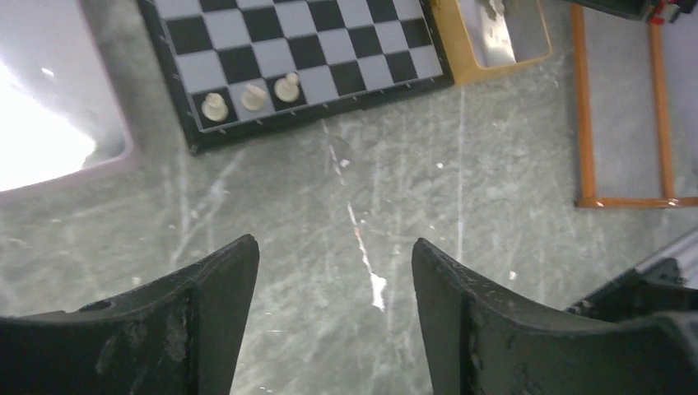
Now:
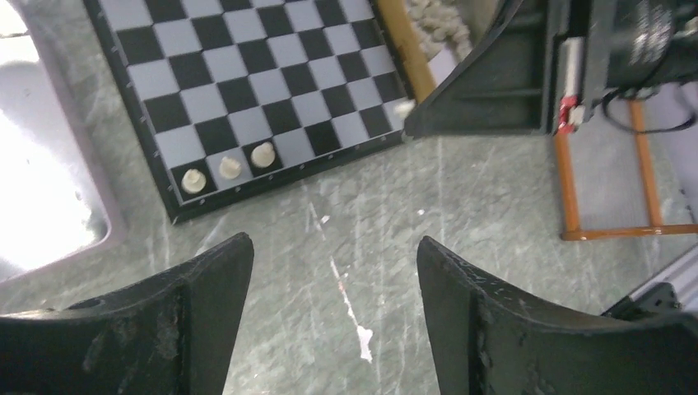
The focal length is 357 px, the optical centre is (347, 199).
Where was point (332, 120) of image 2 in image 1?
[357, 61]
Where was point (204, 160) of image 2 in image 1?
[226, 89]
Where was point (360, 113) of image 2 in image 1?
[385, 56]
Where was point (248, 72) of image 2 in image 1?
[274, 2]
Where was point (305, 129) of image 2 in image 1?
[330, 67]
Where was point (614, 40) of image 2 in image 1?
out of view
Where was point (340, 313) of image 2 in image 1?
[355, 259]
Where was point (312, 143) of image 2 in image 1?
[336, 82]
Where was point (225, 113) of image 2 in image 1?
[250, 42]
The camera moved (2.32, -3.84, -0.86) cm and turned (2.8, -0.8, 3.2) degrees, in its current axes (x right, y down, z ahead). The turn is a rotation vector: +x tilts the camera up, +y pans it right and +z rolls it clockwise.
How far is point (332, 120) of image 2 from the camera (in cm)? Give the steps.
Same point in image 1: (357, 61)
Lens distortion: small
With the camera's turn undone = (357, 61) rotated by (-2.8, 0.8, -3.2) degrees = (355, 80)
Shift in y = 80 - 120 = -40 px
Pixels from centre = 80 - 199 = -119 px
Depth = (focal length * move down - pixels from centre * move ahead) / shift = (357 * (-3.84) - (-119) * (-0.86)) / (-40) = (-1370.88 - 102.34) / (-40) = -1473.22 / (-40) = 36.8 cm
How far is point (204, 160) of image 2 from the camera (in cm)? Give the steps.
Same point in image 1: (226, 89)
Lens distortion: small
With the camera's turn undone = (226, 89) rotated by (-2.8, 0.8, -3.2) degrees = (228, 115)
Shift in y = 115 - 160 = -45 px
Pixels from centre = 115 - 199 = -84 px
Depth = (focal length * move down - pixels from centre * move ahead) / shift = (357 * (-3.84) - (-84) * (-0.86)) / (-45) = (-1370.88 - 72.24) / (-45) = -1443.12 / (-45) = 32.1 cm
